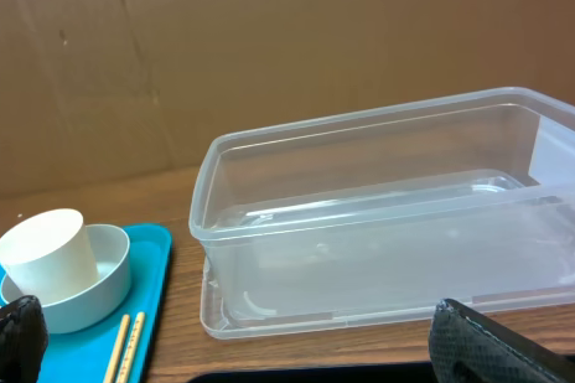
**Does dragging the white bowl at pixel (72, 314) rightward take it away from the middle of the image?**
no

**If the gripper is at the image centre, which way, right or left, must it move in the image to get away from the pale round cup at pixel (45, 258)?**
right

